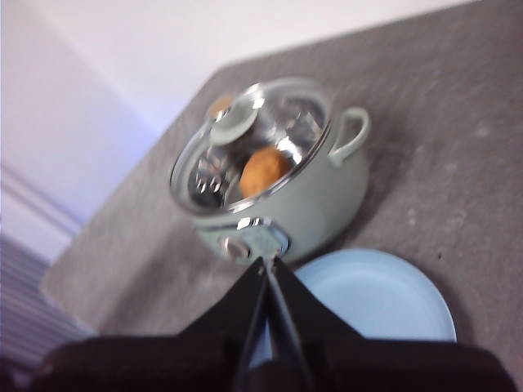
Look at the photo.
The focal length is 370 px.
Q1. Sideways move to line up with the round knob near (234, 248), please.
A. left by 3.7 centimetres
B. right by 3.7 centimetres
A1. A

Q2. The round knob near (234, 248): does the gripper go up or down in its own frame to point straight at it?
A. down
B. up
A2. A

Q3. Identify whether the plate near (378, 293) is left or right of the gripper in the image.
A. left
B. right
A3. B

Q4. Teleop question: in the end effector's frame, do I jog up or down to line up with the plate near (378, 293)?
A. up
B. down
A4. B

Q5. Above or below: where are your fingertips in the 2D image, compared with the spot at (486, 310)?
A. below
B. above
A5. B

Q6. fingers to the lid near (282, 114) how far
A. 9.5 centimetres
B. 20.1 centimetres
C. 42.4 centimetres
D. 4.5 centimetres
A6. C

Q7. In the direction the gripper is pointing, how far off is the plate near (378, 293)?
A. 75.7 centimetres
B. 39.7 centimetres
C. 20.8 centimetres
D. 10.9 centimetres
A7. C

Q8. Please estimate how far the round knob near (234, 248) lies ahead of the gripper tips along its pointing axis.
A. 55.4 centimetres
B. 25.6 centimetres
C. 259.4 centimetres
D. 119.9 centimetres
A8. B

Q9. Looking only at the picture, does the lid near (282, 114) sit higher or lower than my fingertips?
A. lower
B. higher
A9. B

